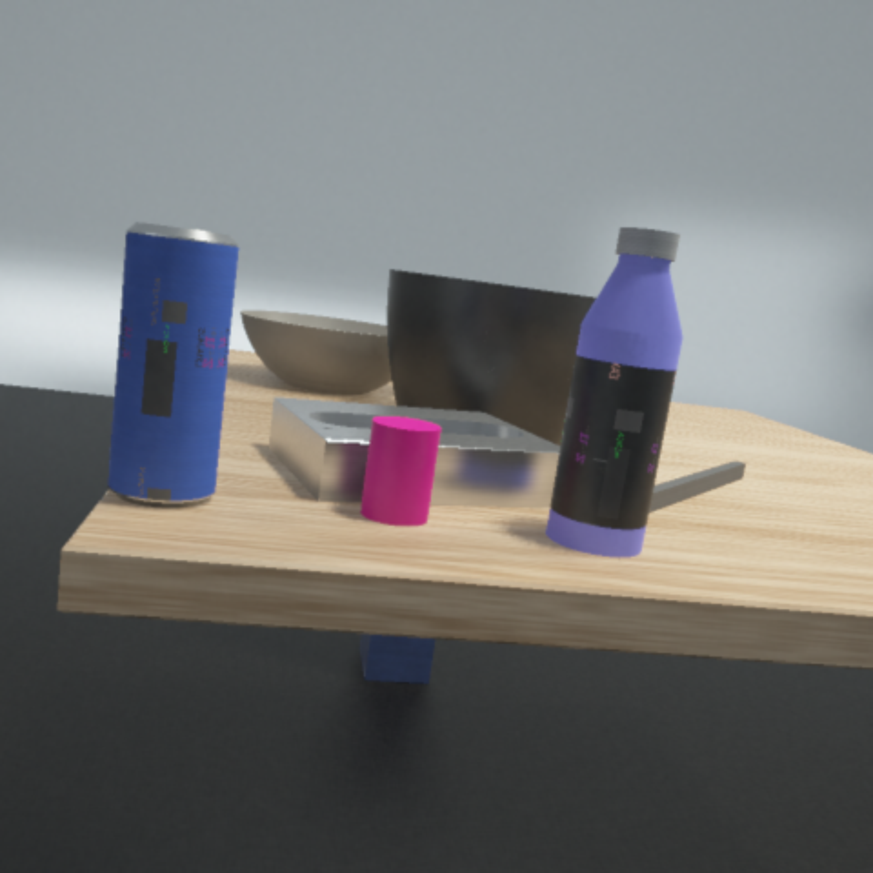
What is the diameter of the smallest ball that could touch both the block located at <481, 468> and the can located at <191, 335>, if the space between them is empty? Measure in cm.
6

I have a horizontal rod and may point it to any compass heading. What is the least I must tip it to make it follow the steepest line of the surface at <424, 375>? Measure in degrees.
76

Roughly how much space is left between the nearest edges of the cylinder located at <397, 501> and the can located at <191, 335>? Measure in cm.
8

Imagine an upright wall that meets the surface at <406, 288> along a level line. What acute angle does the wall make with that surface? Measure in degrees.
2

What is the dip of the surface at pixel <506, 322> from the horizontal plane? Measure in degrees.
85

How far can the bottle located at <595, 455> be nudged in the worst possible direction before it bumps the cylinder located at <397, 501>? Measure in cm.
6

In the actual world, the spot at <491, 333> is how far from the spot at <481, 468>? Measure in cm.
17

